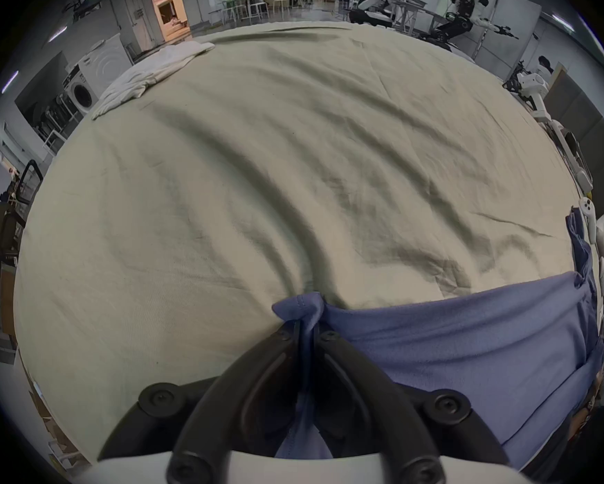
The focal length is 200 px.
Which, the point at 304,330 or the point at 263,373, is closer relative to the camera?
the point at 263,373

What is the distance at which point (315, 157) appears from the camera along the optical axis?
11.9 centimetres

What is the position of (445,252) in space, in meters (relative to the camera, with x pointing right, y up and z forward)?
(0.085, -0.006, 0.096)

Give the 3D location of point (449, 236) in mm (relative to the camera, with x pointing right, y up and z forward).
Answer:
(92, 4, 100)

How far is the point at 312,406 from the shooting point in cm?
8.0

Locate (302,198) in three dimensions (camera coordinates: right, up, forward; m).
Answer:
(0.000, 0.024, 0.109)

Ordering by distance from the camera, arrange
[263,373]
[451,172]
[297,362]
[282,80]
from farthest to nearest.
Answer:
[282,80], [451,172], [297,362], [263,373]

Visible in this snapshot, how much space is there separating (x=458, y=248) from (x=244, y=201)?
0.134 metres

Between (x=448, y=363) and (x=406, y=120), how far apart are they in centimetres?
19.2

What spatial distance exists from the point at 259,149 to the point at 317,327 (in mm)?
116

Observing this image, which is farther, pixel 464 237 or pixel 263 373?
pixel 464 237

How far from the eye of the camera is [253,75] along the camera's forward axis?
6.67 inches

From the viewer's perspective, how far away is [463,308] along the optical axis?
3.44 inches

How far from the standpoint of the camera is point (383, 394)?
49 mm

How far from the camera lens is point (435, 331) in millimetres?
88

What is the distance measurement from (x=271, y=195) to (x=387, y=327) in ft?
0.320

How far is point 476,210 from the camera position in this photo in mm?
106

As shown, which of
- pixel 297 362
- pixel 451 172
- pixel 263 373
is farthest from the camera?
pixel 451 172

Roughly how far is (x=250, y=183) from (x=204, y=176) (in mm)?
36

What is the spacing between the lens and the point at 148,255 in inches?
3.98

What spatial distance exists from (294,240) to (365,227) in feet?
0.127

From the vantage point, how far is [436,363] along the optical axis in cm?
8.4

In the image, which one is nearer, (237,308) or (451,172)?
(237,308)
